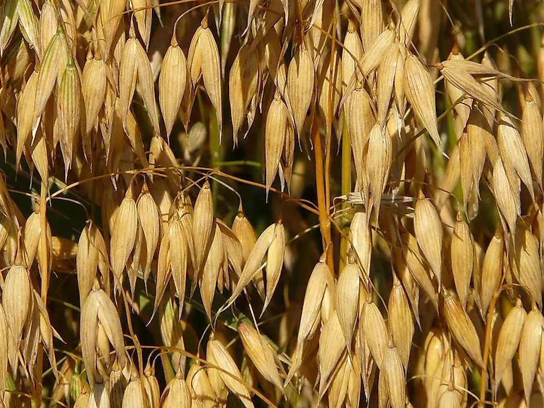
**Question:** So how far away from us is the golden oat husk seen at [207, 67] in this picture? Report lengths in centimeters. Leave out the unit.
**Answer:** 23.2

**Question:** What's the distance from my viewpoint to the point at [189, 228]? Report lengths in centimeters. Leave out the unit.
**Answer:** 23.6

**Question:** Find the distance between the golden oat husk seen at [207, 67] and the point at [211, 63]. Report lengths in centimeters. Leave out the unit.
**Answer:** 0.1

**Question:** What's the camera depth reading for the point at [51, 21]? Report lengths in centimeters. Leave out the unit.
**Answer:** 22.5

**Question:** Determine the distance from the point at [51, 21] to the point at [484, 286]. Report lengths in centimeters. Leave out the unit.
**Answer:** 10.5

